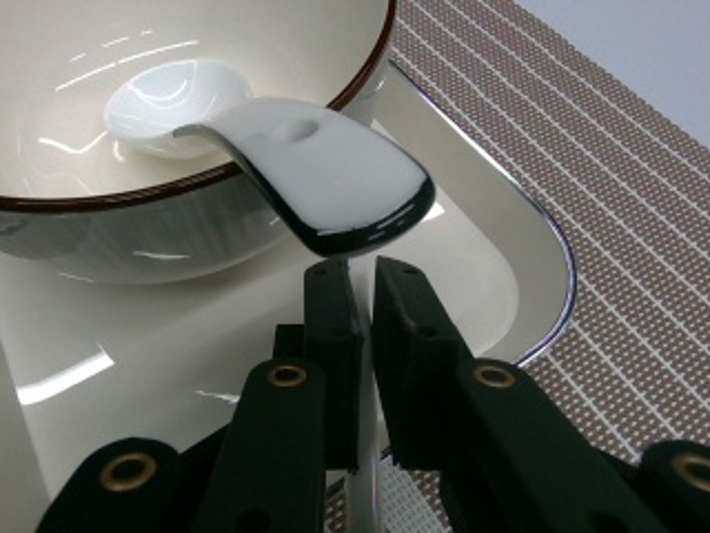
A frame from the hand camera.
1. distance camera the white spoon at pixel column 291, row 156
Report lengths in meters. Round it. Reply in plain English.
Seen from the camera, the white spoon at pixel column 291, row 156 lies at a depth of 0.06 meters.
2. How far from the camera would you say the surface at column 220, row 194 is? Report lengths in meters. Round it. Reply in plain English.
From where the picture was taken, the surface at column 220, row 194 is about 0.08 meters away.
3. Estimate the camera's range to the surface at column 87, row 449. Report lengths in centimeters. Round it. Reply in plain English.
The camera sees the surface at column 87, row 449 at a depth of 11 centimeters.
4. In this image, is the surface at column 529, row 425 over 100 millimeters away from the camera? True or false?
false
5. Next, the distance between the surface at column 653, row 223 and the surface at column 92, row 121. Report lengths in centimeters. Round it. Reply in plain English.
The 3D distance between the surface at column 653, row 223 and the surface at column 92, row 121 comes to 18 centimeters.
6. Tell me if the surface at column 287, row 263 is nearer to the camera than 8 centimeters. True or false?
false
